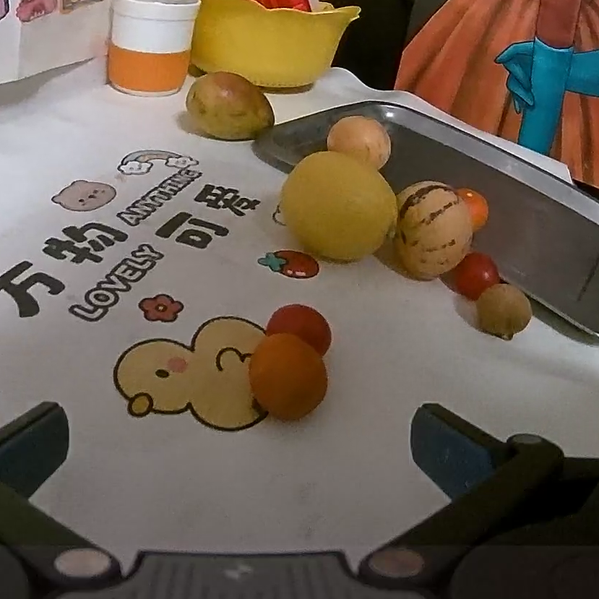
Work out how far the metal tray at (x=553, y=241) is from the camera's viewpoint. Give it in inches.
The depth is 13.8 inches.
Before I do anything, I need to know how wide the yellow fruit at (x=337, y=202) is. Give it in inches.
I'd estimate 2.4 inches.
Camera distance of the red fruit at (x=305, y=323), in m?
0.209 meters or so.
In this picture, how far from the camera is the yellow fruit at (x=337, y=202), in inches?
Approximately 10.4 inches.
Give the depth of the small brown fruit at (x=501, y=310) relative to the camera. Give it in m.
About 0.246 meters.
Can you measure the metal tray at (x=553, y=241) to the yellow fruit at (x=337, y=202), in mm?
Around 206 millimeters, point to point.
